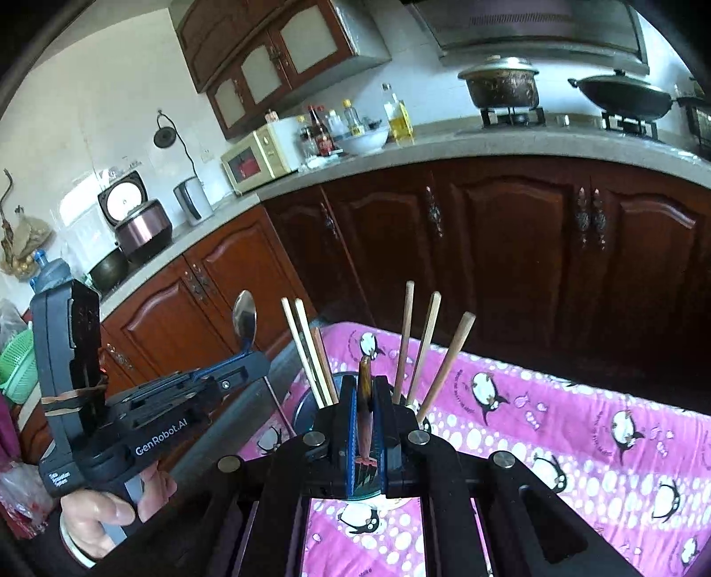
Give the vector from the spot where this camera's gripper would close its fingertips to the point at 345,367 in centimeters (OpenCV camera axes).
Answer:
(-2.2, 4.7, 30.7)

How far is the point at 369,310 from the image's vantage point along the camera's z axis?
3.846ft

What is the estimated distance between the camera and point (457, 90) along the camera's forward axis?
2.565 ft

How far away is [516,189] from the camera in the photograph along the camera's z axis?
0.512 meters

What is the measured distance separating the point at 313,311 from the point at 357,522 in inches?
48.91

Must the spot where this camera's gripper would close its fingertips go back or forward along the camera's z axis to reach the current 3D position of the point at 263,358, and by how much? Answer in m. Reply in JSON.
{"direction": "forward", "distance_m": 0.056}

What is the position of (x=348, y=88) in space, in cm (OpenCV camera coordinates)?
(-5.0, -113.6, 101.4)

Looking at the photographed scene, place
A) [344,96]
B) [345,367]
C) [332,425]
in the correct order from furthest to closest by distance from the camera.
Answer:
[344,96] → [345,367] → [332,425]

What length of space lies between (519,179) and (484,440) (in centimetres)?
55.1

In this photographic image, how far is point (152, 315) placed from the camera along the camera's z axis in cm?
82.0

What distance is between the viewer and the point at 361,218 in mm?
859

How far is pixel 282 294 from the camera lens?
1.284m

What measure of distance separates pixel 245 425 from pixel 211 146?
5.250 feet

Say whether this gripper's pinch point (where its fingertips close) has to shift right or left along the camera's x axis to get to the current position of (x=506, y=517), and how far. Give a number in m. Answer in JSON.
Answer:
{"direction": "right", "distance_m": 0.034}

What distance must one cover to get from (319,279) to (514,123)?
1.014 metres

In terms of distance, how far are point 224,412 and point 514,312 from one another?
1.272 meters

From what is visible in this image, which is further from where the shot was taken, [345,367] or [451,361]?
[345,367]

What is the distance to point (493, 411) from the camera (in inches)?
11.44

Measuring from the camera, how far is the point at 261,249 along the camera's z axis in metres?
1.144

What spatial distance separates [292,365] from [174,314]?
63.6 centimetres

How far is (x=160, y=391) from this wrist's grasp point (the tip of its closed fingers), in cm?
14.8

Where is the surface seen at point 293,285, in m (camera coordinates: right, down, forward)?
(-0.321, -0.151, 1.319)

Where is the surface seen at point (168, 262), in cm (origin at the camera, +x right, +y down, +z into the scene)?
(-71.4, -20.0, 84.0)

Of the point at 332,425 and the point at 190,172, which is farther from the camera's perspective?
the point at 190,172

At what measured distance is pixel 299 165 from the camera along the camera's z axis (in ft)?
3.875

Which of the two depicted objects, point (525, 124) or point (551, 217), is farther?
point (525, 124)

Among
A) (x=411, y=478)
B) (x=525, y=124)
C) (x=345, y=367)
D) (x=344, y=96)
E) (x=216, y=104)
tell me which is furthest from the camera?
(x=216, y=104)
